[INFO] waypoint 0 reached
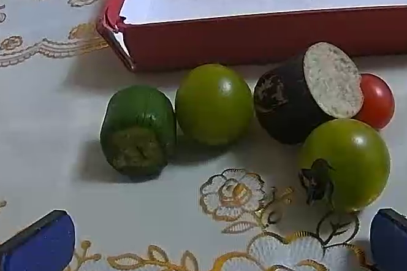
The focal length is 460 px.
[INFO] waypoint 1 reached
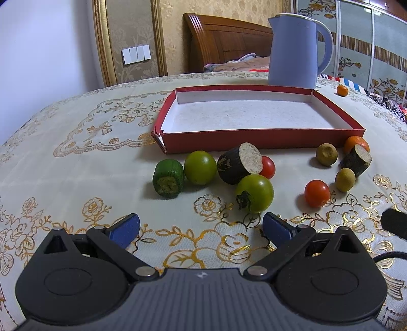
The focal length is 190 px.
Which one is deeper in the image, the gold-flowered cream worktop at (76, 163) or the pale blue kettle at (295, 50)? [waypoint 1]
the pale blue kettle

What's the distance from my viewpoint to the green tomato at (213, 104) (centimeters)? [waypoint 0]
18.5 cm

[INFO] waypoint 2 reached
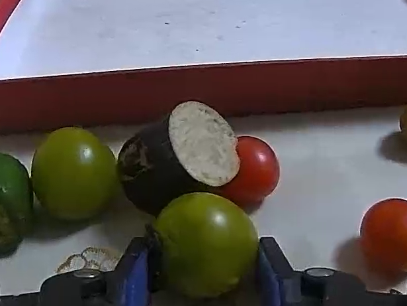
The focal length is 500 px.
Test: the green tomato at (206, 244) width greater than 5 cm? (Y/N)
N

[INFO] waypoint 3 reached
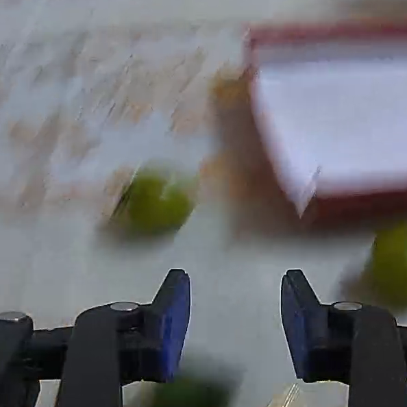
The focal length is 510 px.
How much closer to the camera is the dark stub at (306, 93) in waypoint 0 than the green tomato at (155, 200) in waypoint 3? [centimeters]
8.0 cm

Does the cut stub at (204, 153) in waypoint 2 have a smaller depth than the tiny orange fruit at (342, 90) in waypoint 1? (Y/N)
Y

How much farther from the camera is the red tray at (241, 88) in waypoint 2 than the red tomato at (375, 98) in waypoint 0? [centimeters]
3.9 cm

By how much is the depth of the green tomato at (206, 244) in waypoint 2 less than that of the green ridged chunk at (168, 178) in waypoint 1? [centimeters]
3.7 cm

